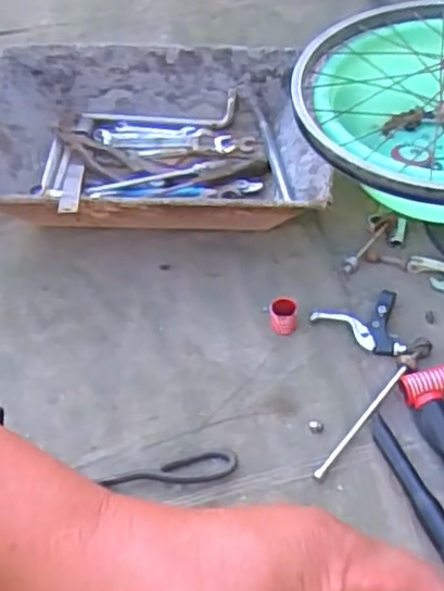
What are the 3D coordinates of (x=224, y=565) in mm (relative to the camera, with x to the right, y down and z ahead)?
(1, 83, 225)

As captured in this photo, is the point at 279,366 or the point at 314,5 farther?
the point at 314,5

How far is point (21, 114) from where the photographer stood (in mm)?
1063

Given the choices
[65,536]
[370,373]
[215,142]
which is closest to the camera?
[65,536]

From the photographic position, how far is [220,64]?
1.031 metres

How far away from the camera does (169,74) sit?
104.8cm

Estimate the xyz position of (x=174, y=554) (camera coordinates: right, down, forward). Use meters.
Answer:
(-0.014, 0.079, 0.226)

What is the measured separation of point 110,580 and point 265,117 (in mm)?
896

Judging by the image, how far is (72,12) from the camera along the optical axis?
1.245 meters

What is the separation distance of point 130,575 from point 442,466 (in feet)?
1.946

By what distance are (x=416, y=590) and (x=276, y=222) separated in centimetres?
72.0

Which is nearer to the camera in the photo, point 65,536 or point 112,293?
point 65,536

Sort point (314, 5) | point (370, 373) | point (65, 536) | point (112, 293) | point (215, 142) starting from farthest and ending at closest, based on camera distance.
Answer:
point (314, 5), point (215, 142), point (112, 293), point (370, 373), point (65, 536)

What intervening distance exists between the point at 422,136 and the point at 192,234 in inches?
13.71

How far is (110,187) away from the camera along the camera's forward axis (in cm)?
98.6

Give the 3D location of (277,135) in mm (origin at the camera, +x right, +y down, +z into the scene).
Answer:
(79, -228, 1025)

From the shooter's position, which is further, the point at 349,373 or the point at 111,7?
the point at 111,7

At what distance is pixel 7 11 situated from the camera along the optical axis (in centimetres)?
130.6

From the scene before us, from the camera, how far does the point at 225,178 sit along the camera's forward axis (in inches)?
38.77

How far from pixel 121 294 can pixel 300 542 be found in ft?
2.328

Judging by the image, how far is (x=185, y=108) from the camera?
3.553 feet

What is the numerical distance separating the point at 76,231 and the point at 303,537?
0.803 m

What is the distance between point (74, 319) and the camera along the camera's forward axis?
2.995 feet
